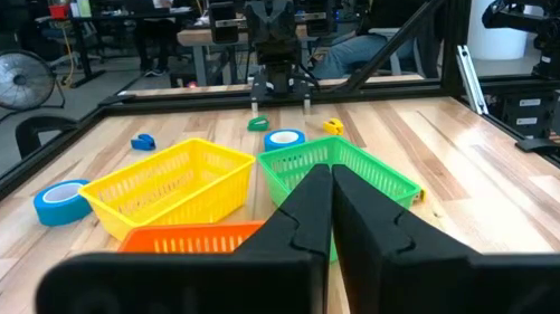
Input: Determine how far the end effector tips are from the blue tape roll located at (62, 206).
(A) 24.5 cm (B) 14.9 cm (C) 40.5 cm (D) 9.0 cm
Output: (C) 40.5 cm
Input: Tell me how far into the scene the orange bin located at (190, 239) sits, measured from the camera.
(A) 15.7 cm (B) 29.6 cm
Output: (B) 29.6 cm
Input: My hand camera: how far up or down to the orange bin from my aim?
(A) 14.1 cm down (B) 14.1 cm up
Output: (A) 14.1 cm down
Input: My fingers vs the orange bin: how far apart, left to right?
(A) 9.9 cm to the left (B) 9.9 cm to the right
Output: (A) 9.9 cm to the left
